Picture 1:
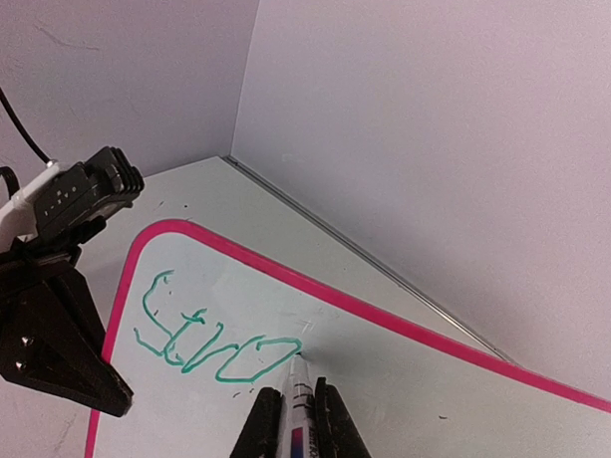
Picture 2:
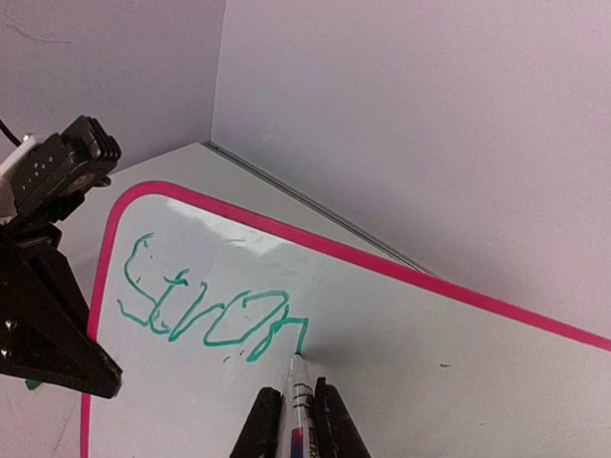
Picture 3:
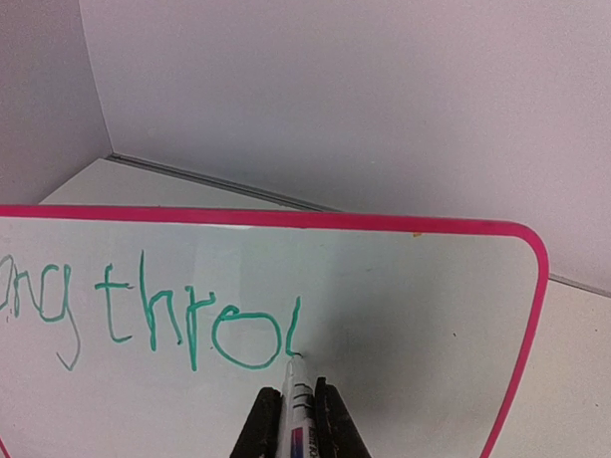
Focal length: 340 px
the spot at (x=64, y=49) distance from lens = 54.1cm
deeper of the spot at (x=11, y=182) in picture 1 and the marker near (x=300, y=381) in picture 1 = the spot at (x=11, y=182) in picture 1
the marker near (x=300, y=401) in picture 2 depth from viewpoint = 8.1cm
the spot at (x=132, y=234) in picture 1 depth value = 48.6cm
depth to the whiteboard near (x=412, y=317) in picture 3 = 13.5cm
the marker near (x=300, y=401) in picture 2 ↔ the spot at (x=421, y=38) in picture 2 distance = 49.7cm
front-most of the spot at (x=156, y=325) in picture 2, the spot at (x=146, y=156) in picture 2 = the spot at (x=156, y=325) in picture 2
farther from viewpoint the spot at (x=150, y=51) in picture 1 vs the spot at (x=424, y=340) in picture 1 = the spot at (x=150, y=51) in picture 1
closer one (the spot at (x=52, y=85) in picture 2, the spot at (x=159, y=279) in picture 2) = the spot at (x=159, y=279) in picture 2
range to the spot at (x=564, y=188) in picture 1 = 37.4cm
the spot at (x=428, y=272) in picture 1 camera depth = 56.2cm
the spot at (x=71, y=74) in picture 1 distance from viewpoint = 40.8cm
